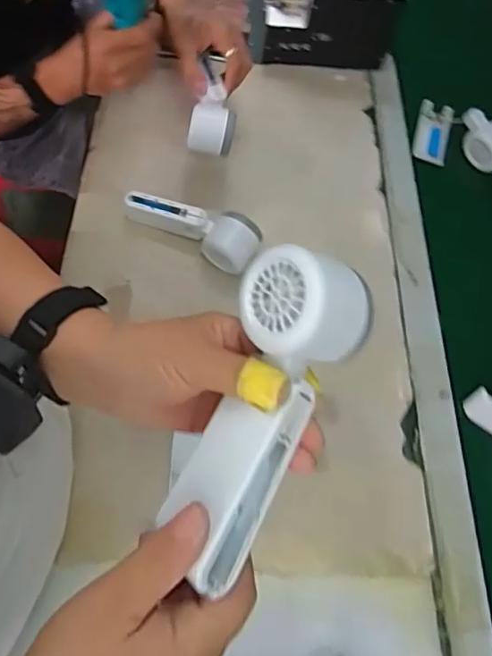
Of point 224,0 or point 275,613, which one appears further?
point 224,0

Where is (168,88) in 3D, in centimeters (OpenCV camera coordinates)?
(-11.4, -35.6, 69.2)

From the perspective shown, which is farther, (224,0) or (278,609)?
(224,0)

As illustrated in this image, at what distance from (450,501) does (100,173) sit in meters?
0.53

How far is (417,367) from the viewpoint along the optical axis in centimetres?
63.4

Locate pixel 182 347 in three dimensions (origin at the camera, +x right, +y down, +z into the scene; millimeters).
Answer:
(-38, 2, 313)

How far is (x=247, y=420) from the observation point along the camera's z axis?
0.30m

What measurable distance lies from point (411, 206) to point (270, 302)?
43.8cm

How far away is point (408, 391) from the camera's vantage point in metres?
0.63

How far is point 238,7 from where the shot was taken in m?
0.70

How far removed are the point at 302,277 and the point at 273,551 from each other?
0.37 m

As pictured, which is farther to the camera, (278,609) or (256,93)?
(256,93)

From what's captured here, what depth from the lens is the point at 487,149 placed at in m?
0.67

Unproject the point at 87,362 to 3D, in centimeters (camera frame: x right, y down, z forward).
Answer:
(-9.4, 1.1, 32.3)

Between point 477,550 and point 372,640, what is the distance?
0.402ft

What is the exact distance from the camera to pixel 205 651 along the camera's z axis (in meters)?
0.30

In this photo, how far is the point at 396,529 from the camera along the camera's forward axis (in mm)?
593

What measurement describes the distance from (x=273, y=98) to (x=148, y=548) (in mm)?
613

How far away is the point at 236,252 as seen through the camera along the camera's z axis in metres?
0.60

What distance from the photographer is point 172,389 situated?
0.31 metres

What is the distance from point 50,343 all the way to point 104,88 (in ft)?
1.19
